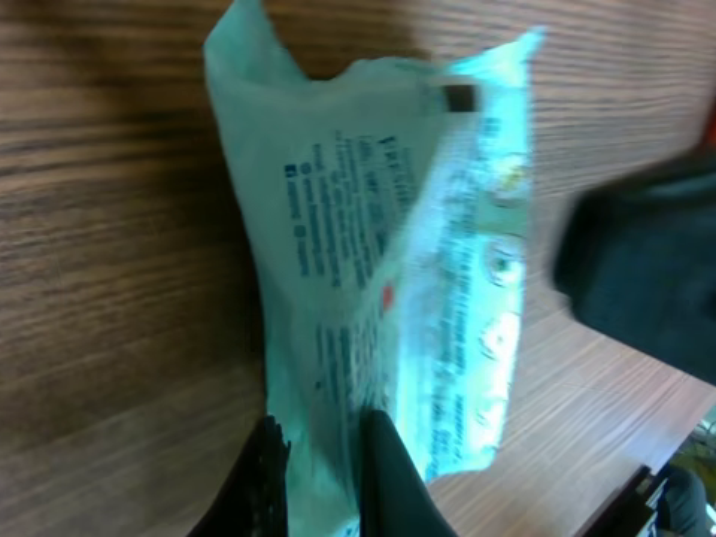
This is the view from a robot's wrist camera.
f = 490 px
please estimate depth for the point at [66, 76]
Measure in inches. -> It's roughly 2.8 inches from the lens.
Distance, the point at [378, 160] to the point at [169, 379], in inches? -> Somewhere around 2.4 inches.
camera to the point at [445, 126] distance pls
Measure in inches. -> Depth: 3.6 inches.
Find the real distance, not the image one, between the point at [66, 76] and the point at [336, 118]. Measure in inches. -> Close to 1.7 inches.
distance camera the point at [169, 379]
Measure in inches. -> The camera is 3.9 inches from the point at [169, 379].
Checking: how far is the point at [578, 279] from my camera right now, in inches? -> It's roughly 2.4 inches from the lens.
